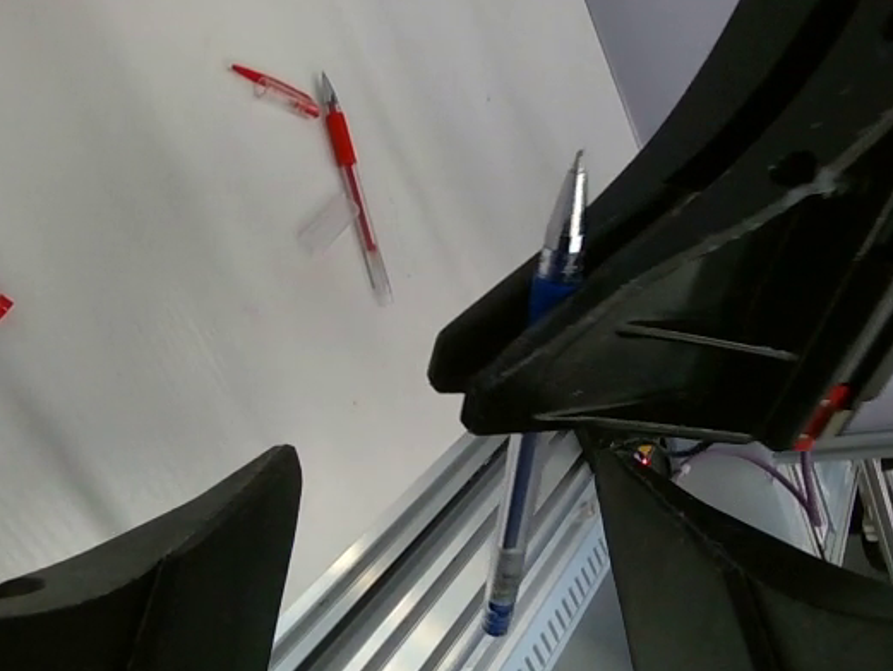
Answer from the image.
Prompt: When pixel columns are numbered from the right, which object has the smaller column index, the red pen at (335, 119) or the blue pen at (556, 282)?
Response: The blue pen

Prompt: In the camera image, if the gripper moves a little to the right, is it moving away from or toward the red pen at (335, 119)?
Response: Away from

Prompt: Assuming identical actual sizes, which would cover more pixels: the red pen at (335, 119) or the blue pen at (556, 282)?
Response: The blue pen

